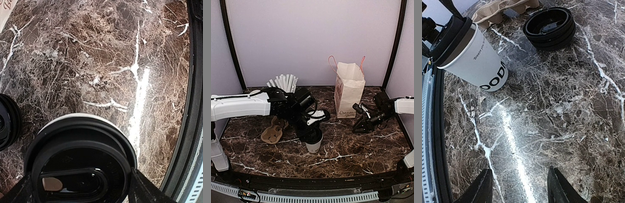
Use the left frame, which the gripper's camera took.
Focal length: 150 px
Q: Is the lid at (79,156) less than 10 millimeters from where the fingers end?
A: no
